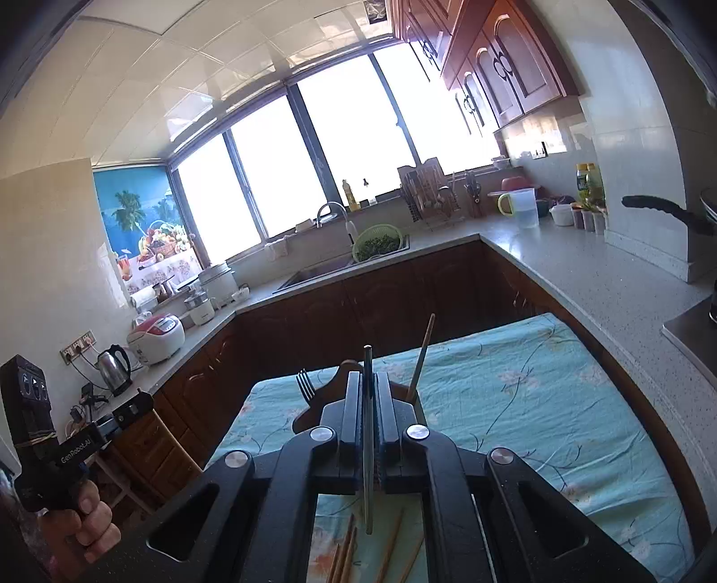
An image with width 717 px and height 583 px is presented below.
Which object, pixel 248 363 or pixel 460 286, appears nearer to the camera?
pixel 460 286

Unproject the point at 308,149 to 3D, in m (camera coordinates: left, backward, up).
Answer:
(0.431, -1.846, 1.209)

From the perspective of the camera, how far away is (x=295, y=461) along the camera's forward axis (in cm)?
6.4

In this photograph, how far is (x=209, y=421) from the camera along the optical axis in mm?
1143

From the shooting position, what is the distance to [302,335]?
1.547 meters

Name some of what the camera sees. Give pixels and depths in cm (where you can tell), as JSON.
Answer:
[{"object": "bench", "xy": [515, 403], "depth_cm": 34.6}, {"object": "dark wooden holder", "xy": [334, 381]}]

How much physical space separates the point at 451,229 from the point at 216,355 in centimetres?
144.0

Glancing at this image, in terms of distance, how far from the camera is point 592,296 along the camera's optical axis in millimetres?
402

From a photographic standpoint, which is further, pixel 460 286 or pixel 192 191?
pixel 192 191

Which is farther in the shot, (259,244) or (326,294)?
(259,244)

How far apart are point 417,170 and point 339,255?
823mm

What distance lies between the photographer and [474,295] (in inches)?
52.57

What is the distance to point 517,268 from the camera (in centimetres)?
75.0

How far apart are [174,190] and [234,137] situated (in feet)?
2.428

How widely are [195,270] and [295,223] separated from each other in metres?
0.985

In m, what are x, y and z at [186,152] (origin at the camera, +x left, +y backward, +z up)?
(1.587, -1.793, 1.374)

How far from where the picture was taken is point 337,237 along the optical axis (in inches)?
76.79

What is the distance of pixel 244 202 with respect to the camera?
6.748 feet
